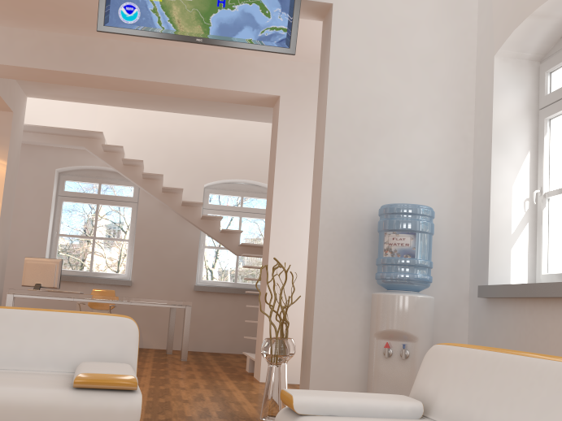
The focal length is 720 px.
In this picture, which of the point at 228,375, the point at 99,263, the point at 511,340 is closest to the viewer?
the point at 511,340

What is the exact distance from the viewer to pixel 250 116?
400 inches

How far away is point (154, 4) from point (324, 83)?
1.35 meters

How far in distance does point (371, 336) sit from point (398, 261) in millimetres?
532

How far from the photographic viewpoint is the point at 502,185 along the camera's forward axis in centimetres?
499

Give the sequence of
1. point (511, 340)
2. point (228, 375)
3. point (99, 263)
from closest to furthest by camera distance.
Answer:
point (511, 340) → point (228, 375) → point (99, 263)

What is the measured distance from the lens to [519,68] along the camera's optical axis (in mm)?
5123

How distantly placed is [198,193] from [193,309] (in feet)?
5.92

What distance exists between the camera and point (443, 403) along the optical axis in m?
2.81

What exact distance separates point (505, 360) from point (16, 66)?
6.22 meters

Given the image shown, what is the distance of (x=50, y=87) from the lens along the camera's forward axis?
9.39 metres

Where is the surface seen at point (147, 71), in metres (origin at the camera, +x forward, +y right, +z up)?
(7.49, -1.39, 1.45)

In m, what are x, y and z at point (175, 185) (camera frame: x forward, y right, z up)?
(11.34, -1.67, 0.39)

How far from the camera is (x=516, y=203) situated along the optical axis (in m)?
4.99

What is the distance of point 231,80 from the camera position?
762 cm

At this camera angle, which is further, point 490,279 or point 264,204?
point 264,204

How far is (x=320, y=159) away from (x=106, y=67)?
3.21 metres

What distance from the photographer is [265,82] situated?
768 cm

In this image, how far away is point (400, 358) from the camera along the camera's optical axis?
463 cm

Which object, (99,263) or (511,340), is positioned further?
(99,263)

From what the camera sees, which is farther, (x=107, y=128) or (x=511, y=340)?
(x=107, y=128)

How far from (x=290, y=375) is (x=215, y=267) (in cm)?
620

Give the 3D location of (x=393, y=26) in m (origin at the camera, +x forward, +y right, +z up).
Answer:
(5.34, 0.83, 1.37)
